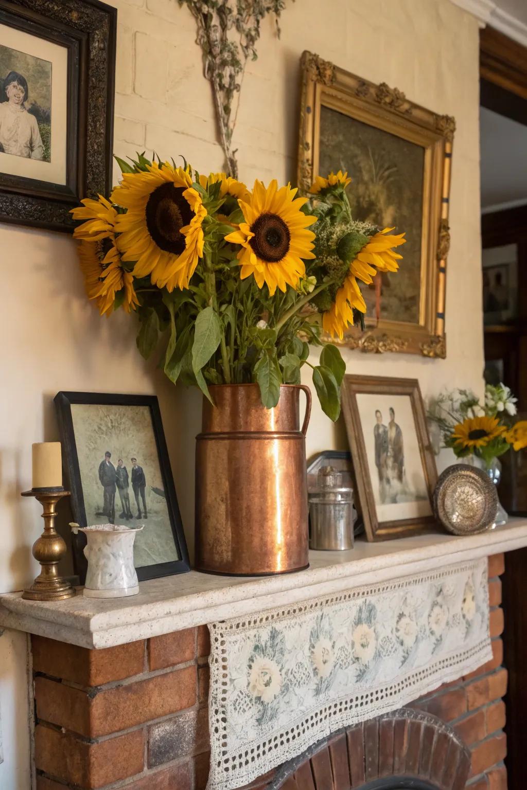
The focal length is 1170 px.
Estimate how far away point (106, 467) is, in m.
1.638
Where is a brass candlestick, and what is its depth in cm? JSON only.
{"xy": [49, 551], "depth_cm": 151.0}
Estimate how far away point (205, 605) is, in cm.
153.5
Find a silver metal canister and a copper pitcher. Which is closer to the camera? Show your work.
Silver metal canister: at (331, 511), depth: about 188.7 cm
Copper pitcher: at (251, 482), depth: about 164.7 cm
Compare the depths: 164.7 < 188.7
Answer: copper pitcher
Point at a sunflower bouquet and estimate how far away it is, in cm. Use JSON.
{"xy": [233, 272], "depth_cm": 164.7}
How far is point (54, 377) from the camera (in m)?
1.639
